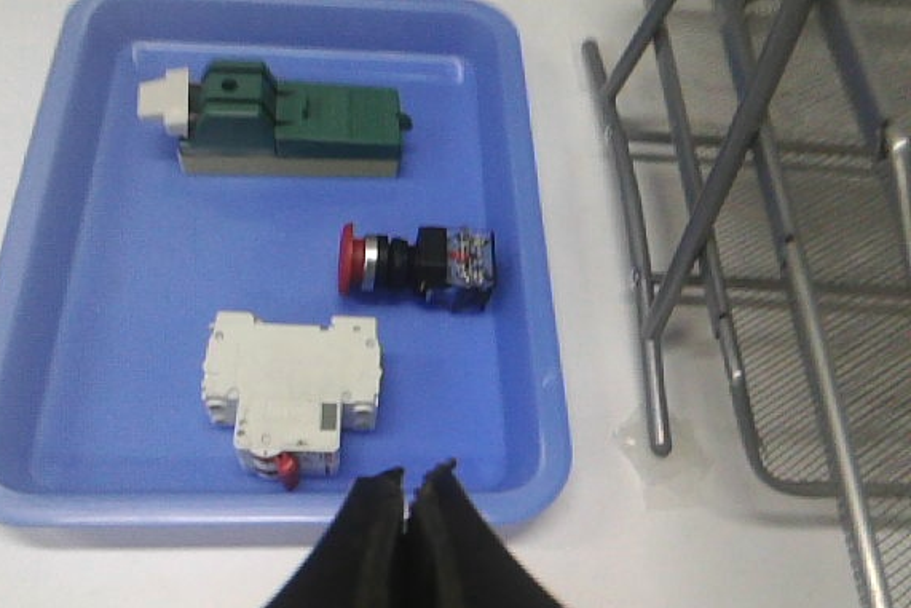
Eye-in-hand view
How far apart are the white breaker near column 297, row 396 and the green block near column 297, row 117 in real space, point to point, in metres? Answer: 0.16 metres
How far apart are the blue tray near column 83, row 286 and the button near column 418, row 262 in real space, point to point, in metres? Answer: 0.16 metres
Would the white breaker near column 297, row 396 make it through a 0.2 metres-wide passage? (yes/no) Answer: yes
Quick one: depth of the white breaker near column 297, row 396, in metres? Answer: 0.33 metres
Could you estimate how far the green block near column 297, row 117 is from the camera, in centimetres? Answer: 41 centimetres
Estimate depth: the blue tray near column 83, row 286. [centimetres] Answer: 38 centimetres
